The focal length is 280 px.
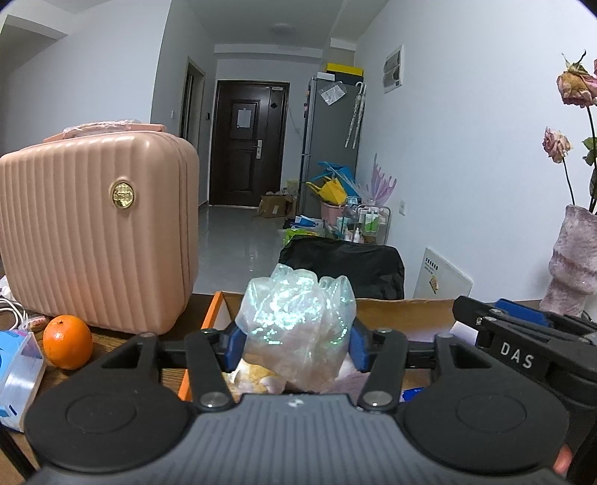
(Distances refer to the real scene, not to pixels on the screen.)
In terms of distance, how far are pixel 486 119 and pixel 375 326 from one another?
1.042 metres

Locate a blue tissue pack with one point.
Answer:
(15, 369)

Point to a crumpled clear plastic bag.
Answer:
(295, 321)

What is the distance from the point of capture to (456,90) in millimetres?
1016

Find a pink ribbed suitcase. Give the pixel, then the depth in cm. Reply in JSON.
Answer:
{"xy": [97, 231], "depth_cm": 22.9}

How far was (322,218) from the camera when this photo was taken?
269.8cm

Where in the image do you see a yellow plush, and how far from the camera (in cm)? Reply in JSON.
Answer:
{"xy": [254, 373], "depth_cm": 17.7}

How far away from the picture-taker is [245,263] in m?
2.501

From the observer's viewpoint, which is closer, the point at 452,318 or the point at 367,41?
the point at 452,318

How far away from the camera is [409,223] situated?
155.8 centimetres

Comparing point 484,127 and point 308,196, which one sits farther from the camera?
point 308,196

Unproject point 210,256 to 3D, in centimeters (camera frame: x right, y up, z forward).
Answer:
(-81.5, -6.9, 254.8)

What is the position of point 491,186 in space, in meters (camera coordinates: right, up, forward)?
(0.741, 0.241, 0.857)

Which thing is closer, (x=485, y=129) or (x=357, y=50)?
(x=485, y=129)

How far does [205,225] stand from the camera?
3.424 metres

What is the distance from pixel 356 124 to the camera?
257.7 cm

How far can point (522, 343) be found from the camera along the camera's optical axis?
87mm

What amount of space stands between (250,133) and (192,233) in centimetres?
425.5

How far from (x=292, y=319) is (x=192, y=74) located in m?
3.856

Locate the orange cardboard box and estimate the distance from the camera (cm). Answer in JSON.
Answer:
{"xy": [403, 313], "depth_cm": 31.7}

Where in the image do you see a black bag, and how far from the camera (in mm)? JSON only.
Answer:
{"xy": [341, 265], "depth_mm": 1077}

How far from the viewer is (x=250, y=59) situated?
11.916 ft

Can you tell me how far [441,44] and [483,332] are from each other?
1621 millimetres
